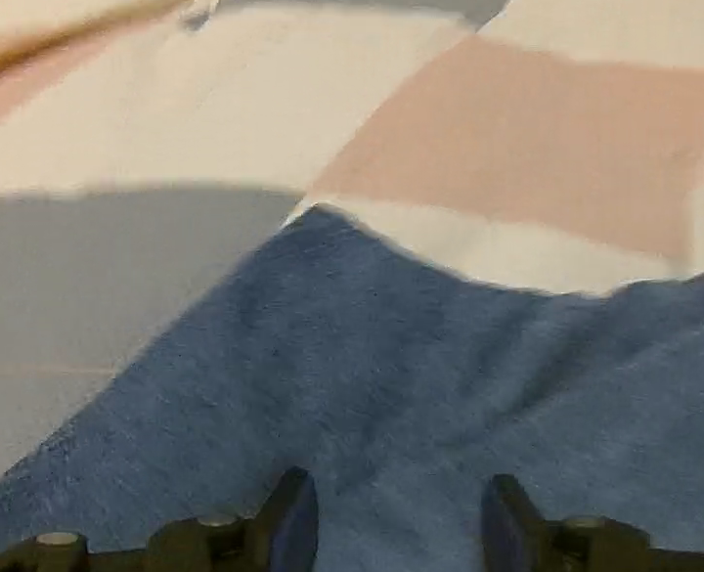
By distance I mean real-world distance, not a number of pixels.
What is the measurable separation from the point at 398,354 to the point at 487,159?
4.16 inches

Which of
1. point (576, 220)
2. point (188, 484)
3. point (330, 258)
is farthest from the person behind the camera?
point (576, 220)

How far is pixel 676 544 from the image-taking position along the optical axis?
15.1 cm

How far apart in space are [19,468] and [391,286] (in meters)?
0.10

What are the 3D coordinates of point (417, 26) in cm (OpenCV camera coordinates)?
(2.6, -10.9, 29.3)

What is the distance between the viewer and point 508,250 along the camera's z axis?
22.0 centimetres

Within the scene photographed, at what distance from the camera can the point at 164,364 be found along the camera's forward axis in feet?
0.53

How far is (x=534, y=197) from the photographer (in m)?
0.24

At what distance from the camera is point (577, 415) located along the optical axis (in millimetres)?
166

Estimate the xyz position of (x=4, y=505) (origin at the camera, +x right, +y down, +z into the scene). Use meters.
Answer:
(-0.076, 0.046, 0.140)

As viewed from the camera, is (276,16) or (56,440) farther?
(276,16)

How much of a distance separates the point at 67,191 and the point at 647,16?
11.37 inches

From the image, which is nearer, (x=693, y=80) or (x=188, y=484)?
(x=188, y=484)

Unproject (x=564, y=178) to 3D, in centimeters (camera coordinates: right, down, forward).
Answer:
(7.4, -3.8, 24.8)

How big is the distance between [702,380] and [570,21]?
212 millimetres

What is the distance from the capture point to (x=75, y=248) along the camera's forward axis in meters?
0.21

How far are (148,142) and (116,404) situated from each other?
0.11m

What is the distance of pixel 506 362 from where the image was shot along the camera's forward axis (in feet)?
0.55

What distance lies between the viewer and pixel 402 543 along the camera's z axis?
14.3 cm

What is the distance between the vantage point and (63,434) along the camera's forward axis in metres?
0.15

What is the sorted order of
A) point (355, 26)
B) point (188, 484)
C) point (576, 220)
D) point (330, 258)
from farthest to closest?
1. point (355, 26)
2. point (576, 220)
3. point (330, 258)
4. point (188, 484)

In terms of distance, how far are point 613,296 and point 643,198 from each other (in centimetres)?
8.0
